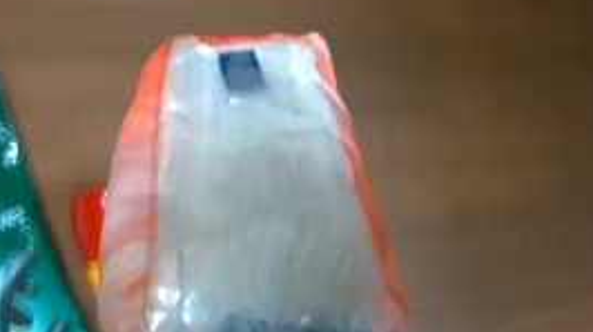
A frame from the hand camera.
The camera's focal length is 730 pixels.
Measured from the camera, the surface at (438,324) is 0.682 meters away.
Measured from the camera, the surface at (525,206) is 0.788 meters away.
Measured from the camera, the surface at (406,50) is 0.749 meters away.
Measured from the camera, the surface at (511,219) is 0.772 meters away.
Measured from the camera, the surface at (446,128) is 0.754 meters away.
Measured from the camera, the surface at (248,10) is 0.648 meters away.
